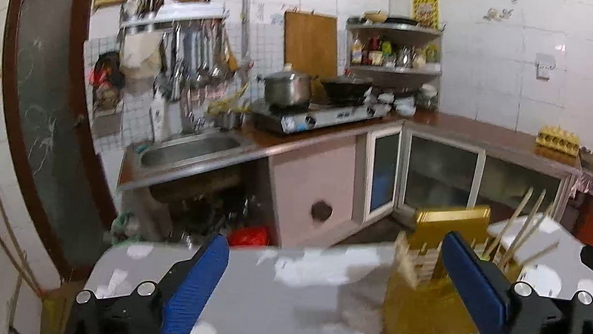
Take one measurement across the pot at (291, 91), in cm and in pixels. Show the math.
Physical span ≈ 23.4 cm
Edge pixels: (264, 89), (310, 89)
Span in the image = 310 − 264 = 46 px
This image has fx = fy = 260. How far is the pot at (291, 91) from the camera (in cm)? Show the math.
Distance = focal length × physical span / span in the image = 260 × 23.4 / 46 = 132.3 cm
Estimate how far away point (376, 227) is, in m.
1.721
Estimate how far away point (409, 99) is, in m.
1.944
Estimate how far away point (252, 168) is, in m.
1.173
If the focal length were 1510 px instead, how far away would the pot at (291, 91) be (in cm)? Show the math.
Distance = focal length × physical span / span in the image = 1510 × 23.4 / 46 = 768.1 cm
